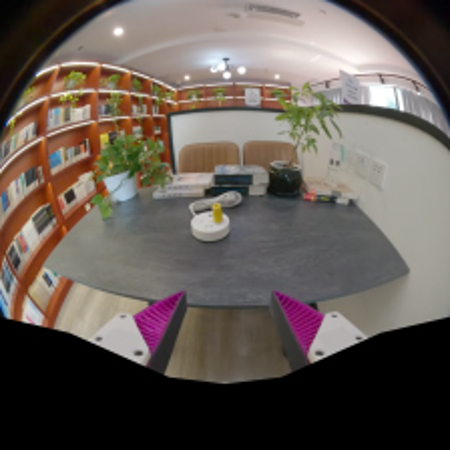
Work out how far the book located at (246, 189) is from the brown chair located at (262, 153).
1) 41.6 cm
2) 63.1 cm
2) 63.1 cm
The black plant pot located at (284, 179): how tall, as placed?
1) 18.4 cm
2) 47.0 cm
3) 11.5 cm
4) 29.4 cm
3) 11.5 cm
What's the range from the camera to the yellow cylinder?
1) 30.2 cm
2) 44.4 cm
2) 44.4 cm
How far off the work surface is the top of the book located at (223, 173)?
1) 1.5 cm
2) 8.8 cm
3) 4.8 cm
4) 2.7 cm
2) 8.8 cm
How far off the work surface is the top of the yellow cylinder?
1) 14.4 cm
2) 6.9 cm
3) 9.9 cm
2) 6.9 cm
